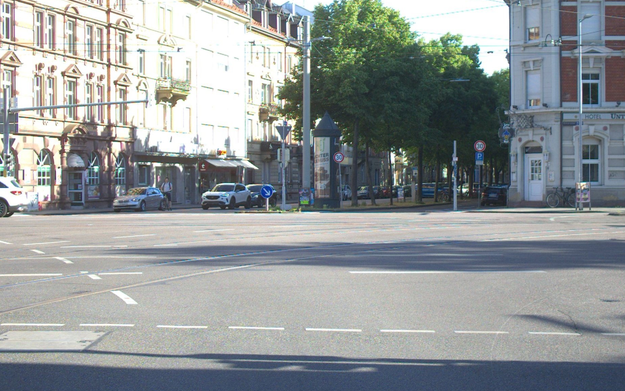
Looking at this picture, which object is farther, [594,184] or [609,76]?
[609,76]

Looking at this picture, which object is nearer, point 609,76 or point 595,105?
point 595,105

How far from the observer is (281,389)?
26.2ft

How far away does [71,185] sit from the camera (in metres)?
67.5

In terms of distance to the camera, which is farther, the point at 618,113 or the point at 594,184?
the point at 618,113

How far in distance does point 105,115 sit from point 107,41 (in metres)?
4.62

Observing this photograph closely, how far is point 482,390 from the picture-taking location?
8169 mm

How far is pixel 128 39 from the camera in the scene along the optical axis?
74.4m

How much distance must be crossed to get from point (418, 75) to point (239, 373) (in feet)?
203

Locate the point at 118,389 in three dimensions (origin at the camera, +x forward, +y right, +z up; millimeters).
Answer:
(7941, -1328, -1316)

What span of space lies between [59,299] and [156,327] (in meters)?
2.66

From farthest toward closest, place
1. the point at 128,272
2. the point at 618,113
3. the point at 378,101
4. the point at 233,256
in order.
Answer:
the point at 378,101 > the point at 618,113 > the point at 233,256 > the point at 128,272

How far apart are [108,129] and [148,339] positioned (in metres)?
63.1

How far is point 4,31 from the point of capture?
198 feet

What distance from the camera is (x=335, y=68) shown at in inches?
2633

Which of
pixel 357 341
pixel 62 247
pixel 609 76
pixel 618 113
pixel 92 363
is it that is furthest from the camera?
pixel 609 76

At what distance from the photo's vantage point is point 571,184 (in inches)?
2268

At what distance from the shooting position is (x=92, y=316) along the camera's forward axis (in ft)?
38.5

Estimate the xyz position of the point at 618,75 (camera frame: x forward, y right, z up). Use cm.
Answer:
(5761, 1519, 589)

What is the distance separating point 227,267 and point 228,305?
15.4ft

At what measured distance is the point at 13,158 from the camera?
61454mm

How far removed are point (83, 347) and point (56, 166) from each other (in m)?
58.4

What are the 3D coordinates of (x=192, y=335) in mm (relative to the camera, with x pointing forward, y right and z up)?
(10454, -1082, -1249)
